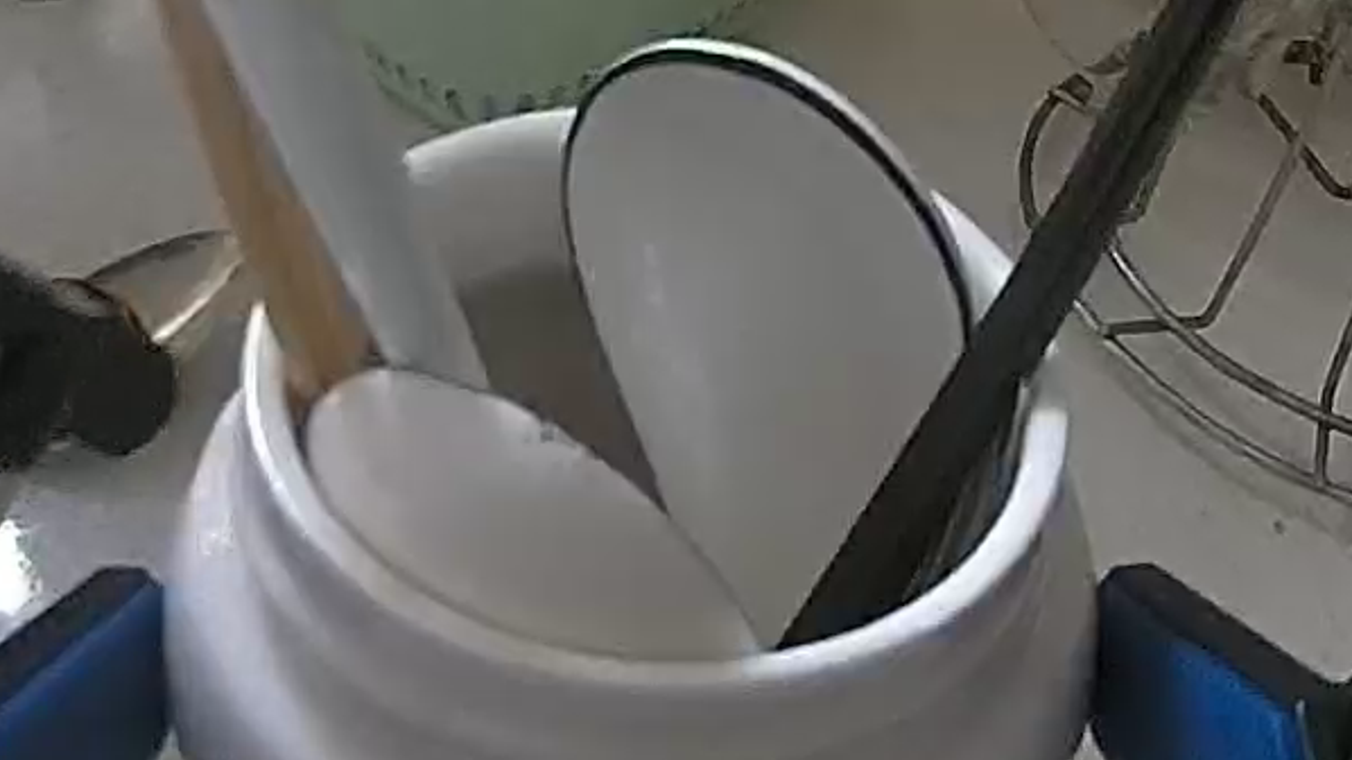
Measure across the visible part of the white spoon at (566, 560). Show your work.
True size ≈ 3.2 cm
Endpoints: (321, 397), (714, 659)
Size in the image = √((714 − 321)² + (659 − 397)²) = 472 px
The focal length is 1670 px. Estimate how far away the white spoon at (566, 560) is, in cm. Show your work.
Depth = focal length × true size / size in the image = 1670 × 3.2 / 472 = 11.3 cm
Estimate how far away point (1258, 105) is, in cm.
39.0
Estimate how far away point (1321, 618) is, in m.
0.273
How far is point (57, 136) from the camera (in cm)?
35.9
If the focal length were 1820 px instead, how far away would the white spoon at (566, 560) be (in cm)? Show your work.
Depth = focal length × true size / size in the image = 1820 × 3.2 / 472 = 12.3 cm
